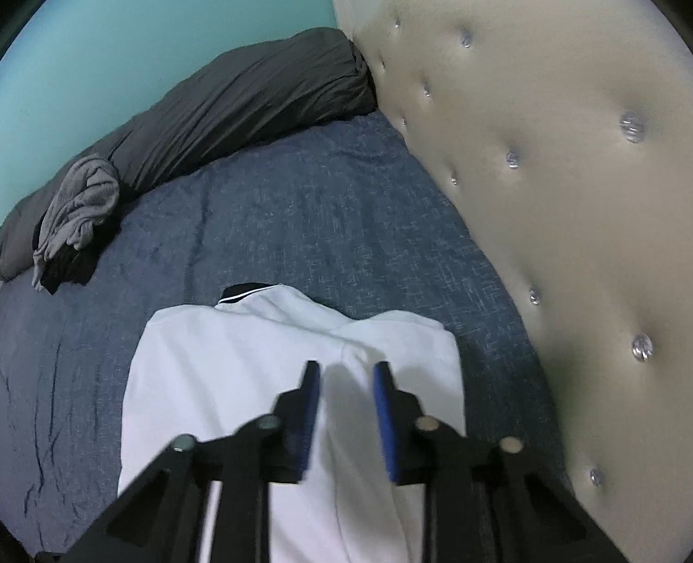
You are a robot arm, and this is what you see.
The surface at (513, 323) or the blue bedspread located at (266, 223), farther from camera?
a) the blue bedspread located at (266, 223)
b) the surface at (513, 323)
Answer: a
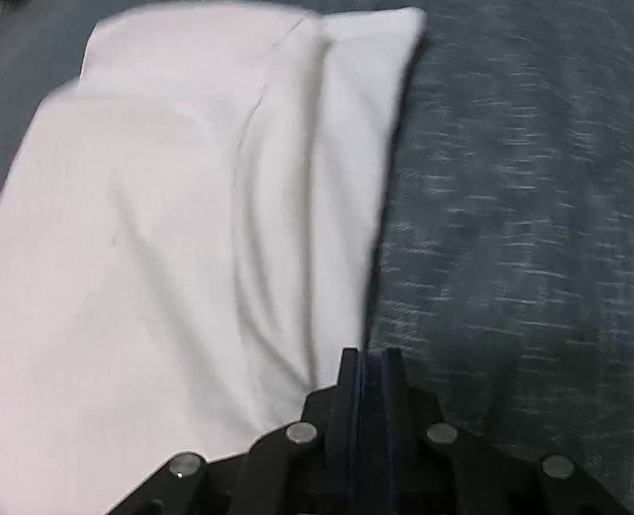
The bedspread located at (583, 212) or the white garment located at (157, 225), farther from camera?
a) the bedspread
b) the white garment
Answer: b
